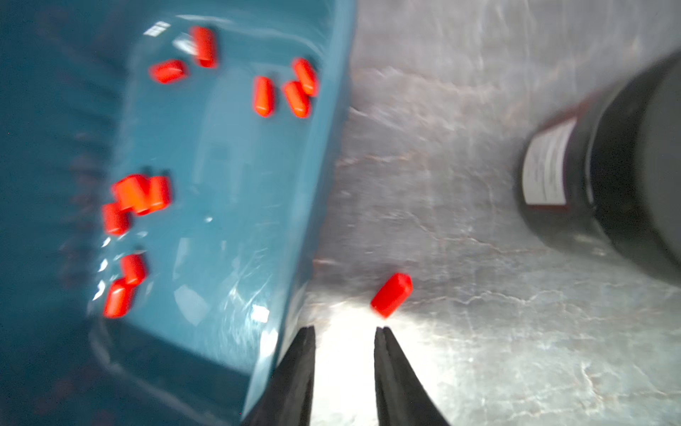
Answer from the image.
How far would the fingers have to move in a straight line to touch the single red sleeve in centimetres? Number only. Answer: 3.8
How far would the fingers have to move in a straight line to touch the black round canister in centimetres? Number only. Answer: 9.8
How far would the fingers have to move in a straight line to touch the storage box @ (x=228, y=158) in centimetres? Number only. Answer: 11.3
